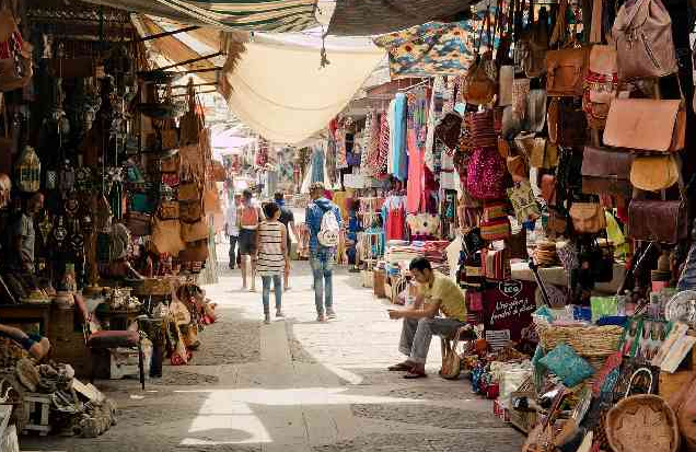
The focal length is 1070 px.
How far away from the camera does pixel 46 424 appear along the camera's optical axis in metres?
7.44

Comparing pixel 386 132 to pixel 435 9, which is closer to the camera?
pixel 435 9

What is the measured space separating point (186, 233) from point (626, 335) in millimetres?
6819

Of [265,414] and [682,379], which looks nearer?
[682,379]

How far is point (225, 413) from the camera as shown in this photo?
27.1 feet

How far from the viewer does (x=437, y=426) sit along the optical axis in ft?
25.7

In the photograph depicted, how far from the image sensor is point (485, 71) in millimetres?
8169

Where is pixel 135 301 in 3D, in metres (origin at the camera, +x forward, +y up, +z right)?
(9.99, -0.70, -1.98)

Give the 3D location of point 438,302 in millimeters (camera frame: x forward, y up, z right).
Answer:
(10141, -724, 854)

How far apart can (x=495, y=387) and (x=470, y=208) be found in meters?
1.77

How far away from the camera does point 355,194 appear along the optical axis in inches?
934

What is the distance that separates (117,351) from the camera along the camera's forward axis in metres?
9.79

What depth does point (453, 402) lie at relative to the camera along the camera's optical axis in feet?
28.8

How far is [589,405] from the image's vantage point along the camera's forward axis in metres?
6.20

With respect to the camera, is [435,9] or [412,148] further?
[412,148]

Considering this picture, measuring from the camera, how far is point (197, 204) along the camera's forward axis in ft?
39.8

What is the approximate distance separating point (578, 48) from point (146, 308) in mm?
5783

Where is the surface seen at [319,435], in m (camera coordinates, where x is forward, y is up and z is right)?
(7.54, -1.47, -0.20)

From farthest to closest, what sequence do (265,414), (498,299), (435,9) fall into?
1. (498,299)
2. (265,414)
3. (435,9)

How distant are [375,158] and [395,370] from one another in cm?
969

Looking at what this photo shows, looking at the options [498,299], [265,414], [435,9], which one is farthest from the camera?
[498,299]

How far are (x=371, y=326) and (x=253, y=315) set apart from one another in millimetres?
1967

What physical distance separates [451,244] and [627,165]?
7.85m
